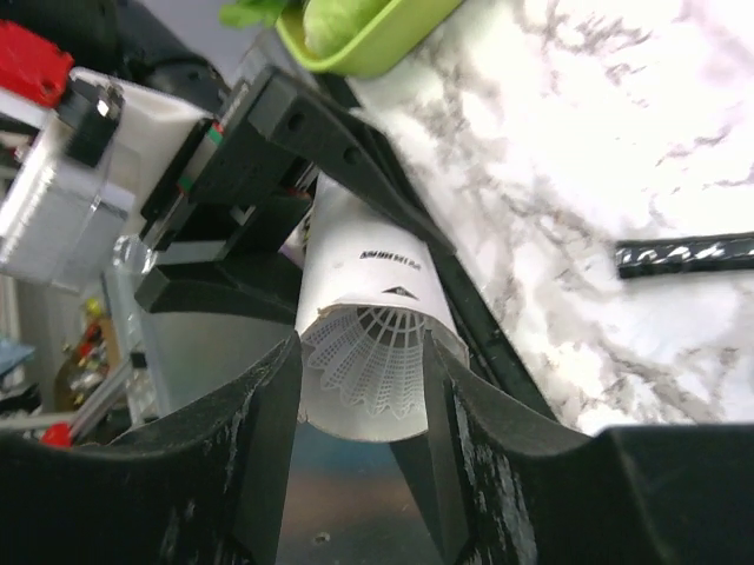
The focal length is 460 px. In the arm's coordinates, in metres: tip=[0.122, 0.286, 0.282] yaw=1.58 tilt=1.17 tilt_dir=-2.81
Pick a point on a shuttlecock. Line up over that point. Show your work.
Shuttlecock: pixel (372, 297)
Spot straight below the gripper: (577, 360)
Error right in the picture ~ 0.000 m
Error up in the picture ~ 0.017 m
Picture right, in the arm's axes = (cos(yaw), sin(yaw)) = (cos(1.58), sin(1.58)) = (-0.009, 1.000)
Picture up, in the arm's axes = (-sin(yaw), cos(yaw)) = (-1.000, -0.009)
Move = error right * picture right + error up * picture up = 0.000 * (-0.009, 1.000) + 0.017 * (-1.000, -0.009) = (-0.017, 0.000) m
New position = tip + move = (0.122, 0.286) + (-0.017, 0.000) = (0.105, 0.286) m
Length of the move = sqrt((-0.017)**2 + 0.000**2) = 0.017 m
Lined up before moving (within 0.02 m)? 0.017 < 0.02, so yes
